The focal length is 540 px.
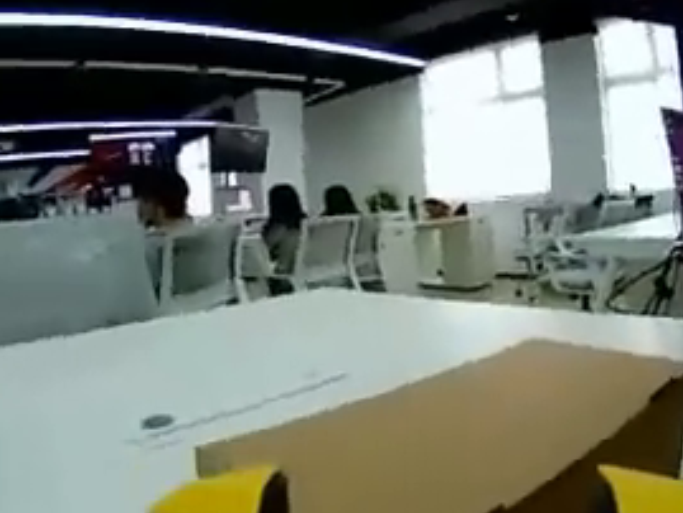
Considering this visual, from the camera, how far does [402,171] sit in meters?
5.512

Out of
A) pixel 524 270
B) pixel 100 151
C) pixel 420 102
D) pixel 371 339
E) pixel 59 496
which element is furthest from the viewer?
pixel 420 102

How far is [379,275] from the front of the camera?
389.0cm

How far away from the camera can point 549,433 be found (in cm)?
25.9

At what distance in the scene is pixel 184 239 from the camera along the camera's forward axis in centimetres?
217.7

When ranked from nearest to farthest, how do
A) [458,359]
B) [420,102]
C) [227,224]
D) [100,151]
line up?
[458,359], [227,224], [100,151], [420,102]

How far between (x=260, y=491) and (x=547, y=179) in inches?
195.80

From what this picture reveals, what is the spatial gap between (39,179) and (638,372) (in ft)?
18.296

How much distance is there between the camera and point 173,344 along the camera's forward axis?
908 millimetres

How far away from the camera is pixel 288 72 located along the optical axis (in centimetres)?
526.1

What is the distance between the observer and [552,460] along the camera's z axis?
22.8 cm

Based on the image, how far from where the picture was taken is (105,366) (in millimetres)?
776

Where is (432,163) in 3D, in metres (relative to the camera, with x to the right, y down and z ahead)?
(0.940, -0.963, 5.444)

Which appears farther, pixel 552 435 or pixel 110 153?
pixel 110 153

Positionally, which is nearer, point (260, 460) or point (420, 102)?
point (260, 460)

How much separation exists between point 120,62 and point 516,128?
12.529 feet

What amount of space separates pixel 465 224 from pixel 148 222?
319.9cm

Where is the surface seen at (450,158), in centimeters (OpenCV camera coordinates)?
(110.7, -100.3, 533.8)

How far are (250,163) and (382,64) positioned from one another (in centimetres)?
219.2

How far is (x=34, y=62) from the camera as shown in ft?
13.188

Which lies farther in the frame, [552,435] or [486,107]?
[486,107]

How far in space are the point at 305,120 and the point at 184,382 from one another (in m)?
5.494

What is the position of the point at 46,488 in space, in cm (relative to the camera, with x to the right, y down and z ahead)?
(-26.7, 20.0, 38.8)
